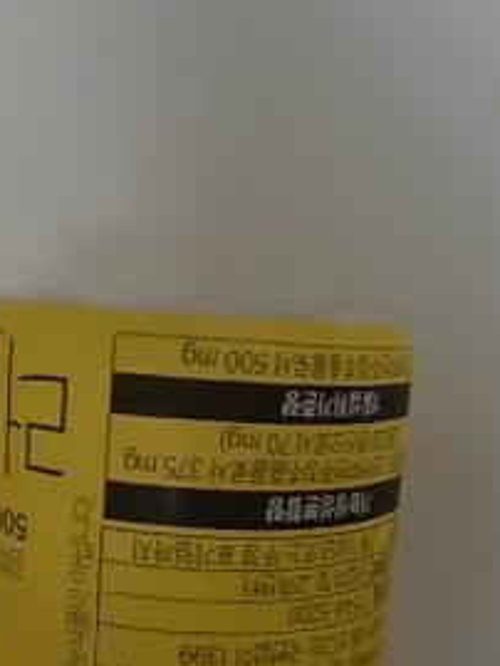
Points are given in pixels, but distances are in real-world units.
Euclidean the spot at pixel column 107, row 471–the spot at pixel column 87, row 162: 8 centimeters
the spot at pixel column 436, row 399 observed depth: 17 centimeters
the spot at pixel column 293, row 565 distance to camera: 12 centimeters
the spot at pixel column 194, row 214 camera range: 18 centimeters
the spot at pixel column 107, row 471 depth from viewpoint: 12 centimeters
